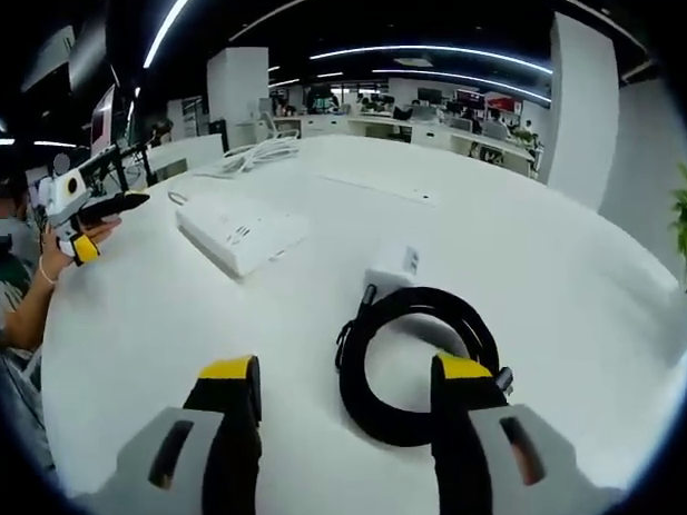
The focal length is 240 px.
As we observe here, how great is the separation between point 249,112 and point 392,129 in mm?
2945

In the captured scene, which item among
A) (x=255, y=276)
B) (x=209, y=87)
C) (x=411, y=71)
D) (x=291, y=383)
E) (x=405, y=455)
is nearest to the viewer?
(x=405, y=455)

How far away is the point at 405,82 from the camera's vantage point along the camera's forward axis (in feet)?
13.945

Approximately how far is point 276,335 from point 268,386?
0.041 metres

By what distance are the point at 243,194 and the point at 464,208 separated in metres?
0.386

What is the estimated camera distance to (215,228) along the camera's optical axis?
237 millimetres

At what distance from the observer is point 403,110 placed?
2.596 m

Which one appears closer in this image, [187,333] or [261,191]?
[187,333]

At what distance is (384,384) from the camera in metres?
0.130

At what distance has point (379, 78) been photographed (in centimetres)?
438.2

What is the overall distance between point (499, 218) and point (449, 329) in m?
0.267

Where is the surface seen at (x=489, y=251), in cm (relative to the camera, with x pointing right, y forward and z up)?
(17.6, 24.6, 0.7)

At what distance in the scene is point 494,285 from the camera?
19.9 cm

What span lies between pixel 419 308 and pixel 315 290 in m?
0.090

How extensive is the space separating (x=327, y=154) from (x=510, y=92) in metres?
5.545

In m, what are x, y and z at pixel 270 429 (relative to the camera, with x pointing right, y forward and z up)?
(-0.043, 0.104, -0.099)

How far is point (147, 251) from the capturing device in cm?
24.7

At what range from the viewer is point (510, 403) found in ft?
0.346

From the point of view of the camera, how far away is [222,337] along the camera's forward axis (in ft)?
0.509

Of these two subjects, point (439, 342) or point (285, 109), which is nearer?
point (439, 342)

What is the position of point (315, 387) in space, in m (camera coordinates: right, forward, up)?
(-0.017, 0.129, -0.081)

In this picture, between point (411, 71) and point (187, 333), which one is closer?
point (187, 333)

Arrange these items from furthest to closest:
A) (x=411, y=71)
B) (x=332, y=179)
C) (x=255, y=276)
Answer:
(x=411, y=71) > (x=332, y=179) > (x=255, y=276)
